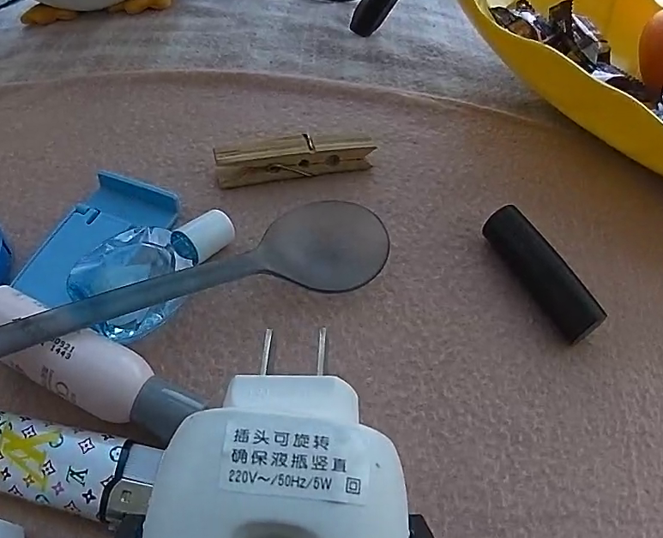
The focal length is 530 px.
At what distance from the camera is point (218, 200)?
7.42 inches

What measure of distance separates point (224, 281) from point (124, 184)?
64mm

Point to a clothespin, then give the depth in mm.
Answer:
(294, 158), 192 mm

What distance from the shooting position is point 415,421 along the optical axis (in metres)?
0.144

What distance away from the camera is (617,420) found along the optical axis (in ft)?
0.496

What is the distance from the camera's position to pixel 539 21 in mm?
251

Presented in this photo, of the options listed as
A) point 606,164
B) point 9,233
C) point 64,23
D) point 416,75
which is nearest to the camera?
point 9,233

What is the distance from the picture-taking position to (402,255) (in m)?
0.180

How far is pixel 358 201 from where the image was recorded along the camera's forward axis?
0.194 metres

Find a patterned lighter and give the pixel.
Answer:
(29,458)

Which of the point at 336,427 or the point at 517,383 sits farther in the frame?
the point at 517,383

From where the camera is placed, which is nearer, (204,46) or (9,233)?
(9,233)

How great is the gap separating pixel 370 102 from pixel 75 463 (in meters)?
0.193

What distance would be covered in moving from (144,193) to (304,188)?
0.058 meters

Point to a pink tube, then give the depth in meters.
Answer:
(72,368), 0.122 meters

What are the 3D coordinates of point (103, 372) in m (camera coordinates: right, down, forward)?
(-0.057, 0.025, 0.123)

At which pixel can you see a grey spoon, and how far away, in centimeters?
[183,291], 14.3 centimeters

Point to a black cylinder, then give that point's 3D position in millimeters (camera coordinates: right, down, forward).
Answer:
[544, 287], at (71, 3, 167)

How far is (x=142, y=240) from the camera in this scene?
0.152m

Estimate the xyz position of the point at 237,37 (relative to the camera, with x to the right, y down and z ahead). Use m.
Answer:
(-0.047, -0.131, 0.271)

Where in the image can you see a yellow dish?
[595, 77]

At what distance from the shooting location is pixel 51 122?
216 millimetres

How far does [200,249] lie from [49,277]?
2.05 inches
